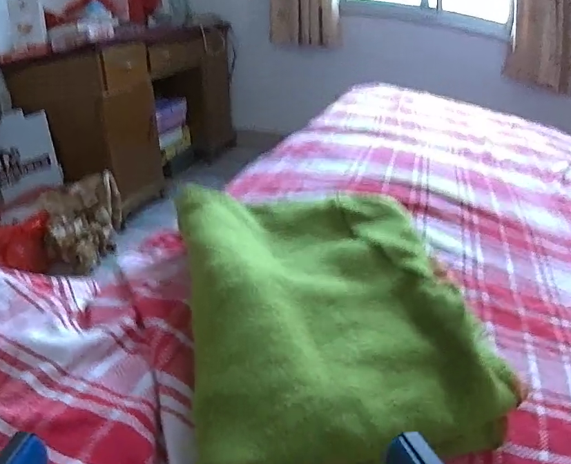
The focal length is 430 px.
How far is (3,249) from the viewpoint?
4.013ft

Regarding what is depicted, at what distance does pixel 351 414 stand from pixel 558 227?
461 millimetres

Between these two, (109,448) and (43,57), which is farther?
(43,57)

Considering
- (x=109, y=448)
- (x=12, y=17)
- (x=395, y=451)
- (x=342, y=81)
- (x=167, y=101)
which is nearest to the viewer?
(x=395, y=451)

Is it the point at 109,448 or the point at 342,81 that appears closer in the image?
the point at 109,448

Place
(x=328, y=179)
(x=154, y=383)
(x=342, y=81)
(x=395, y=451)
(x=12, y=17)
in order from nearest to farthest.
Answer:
(x=395, y=451), (x=154, y=383), (x=328, y=179), (x=12, y=17), (x=342, y=81)

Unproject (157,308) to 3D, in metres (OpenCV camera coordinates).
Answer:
(-0.094, 0.055, 0.296)

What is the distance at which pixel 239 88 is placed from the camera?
229.4 cm

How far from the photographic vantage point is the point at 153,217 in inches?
64.92

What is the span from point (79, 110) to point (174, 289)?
1.373m

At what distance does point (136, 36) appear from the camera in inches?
57.19

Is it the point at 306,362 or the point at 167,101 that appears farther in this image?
the point at 167,101

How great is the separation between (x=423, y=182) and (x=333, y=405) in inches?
16.50

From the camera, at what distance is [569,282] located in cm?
37.4

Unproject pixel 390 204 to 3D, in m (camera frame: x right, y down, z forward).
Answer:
(0.106, -0.030, 0.419)

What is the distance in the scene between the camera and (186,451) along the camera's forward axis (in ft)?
0.656

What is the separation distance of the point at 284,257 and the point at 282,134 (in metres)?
2.100

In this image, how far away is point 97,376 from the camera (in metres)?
0.233

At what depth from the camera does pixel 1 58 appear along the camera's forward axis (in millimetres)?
1325

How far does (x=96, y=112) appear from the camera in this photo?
4.578ft

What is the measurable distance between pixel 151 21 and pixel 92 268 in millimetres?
1355

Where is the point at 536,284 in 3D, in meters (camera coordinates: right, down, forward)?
(0.249, 0.038, 0.363)

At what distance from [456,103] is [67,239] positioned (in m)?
1.347
